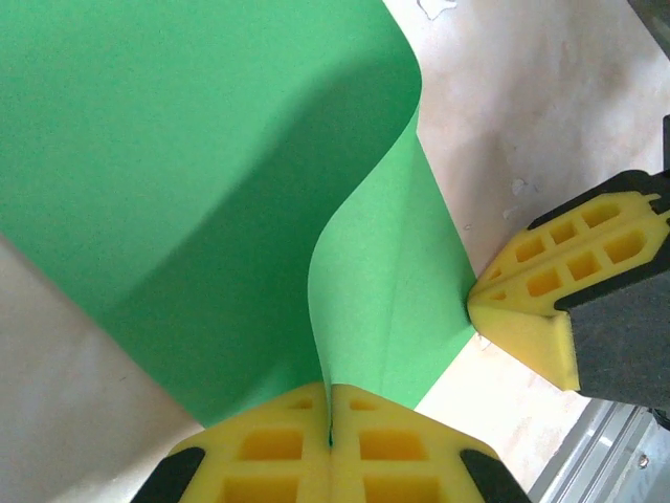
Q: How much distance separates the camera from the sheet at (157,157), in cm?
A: about 8.6 cm
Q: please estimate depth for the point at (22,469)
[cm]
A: about 8.0 cm
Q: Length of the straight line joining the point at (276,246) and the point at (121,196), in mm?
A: about 37 mm
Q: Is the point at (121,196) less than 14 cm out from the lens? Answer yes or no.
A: yes
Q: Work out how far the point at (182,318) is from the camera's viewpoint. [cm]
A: about 9.4 cm
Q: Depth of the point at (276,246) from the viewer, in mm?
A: about 105 mm
